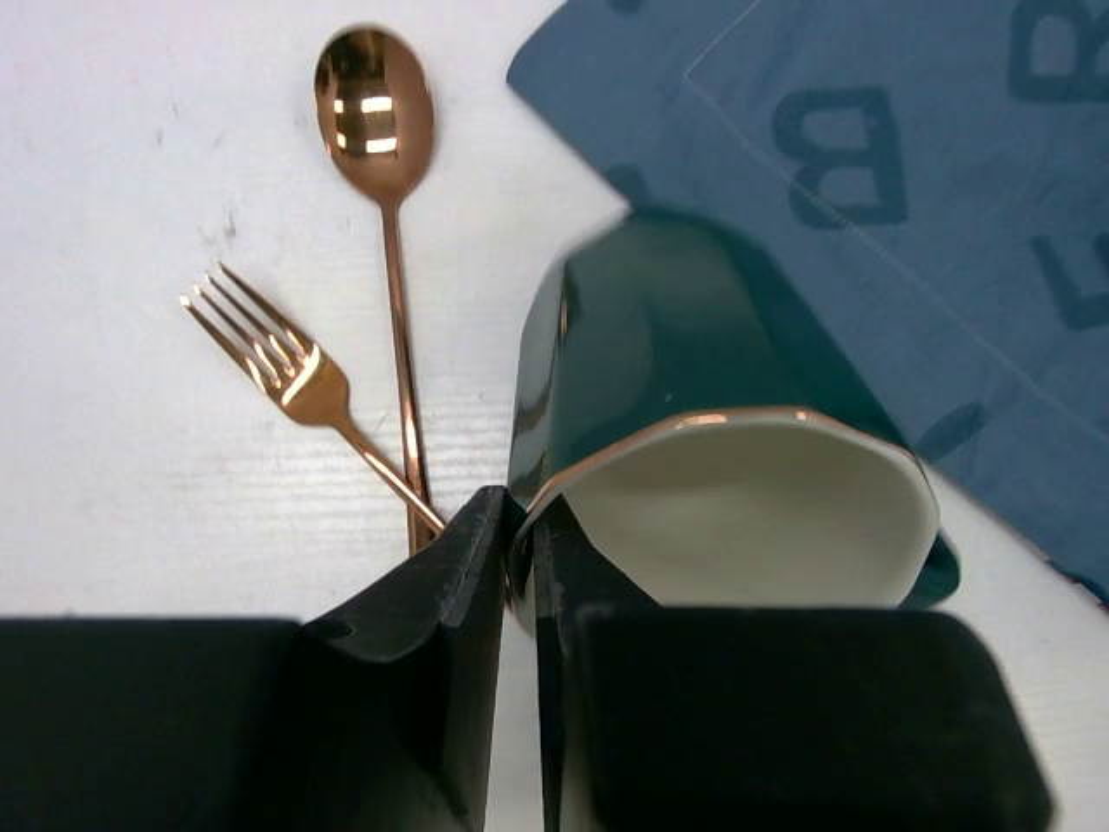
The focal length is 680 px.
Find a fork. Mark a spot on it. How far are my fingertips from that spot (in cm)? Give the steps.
Where the fingertips would meet: at (522, 504), depth ≈ 14.9 cm
Fork: at (286, 364), depth ≈ 22.7 cm
Ahead = object depth − fingertip depth = 22.7 − 14.9 = 7.8 cm
Right of the fingertips ≈ -8.2 cm
Down from the fingertips ≈ -3.8 cm
Distance = √(ahead² + right² + down²) = √(7.8² + (-8.2)² + (-3.8)²) = 11.9 cm
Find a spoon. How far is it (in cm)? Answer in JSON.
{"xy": [375, 111], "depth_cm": 22.2}
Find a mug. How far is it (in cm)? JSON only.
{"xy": [642, 425], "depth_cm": 12.0}
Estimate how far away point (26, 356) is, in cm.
22.8
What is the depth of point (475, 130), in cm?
24.1
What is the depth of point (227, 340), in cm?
22.6
